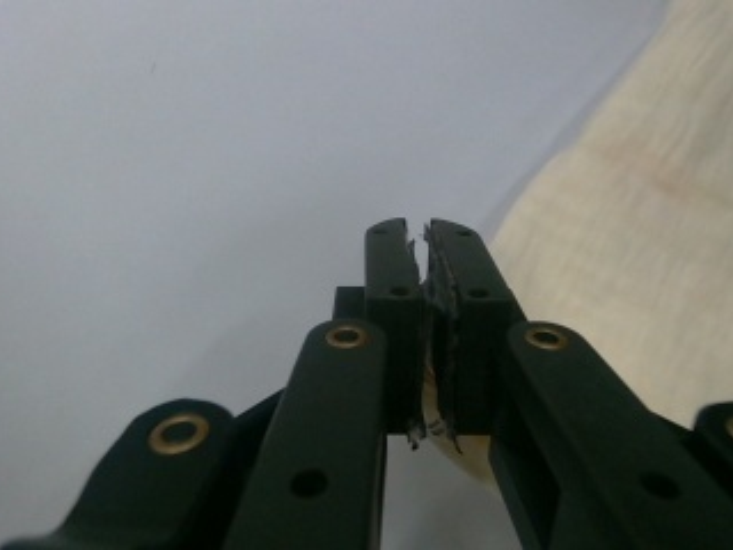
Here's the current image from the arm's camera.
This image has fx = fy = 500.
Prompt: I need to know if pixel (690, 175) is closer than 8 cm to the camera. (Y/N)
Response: N

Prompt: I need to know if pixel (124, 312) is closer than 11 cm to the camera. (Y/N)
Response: N

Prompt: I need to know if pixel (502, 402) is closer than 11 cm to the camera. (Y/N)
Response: Y

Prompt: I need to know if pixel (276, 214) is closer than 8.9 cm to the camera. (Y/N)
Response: N

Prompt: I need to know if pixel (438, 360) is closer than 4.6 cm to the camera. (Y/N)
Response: N

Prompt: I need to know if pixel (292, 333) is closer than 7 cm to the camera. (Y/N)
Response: N

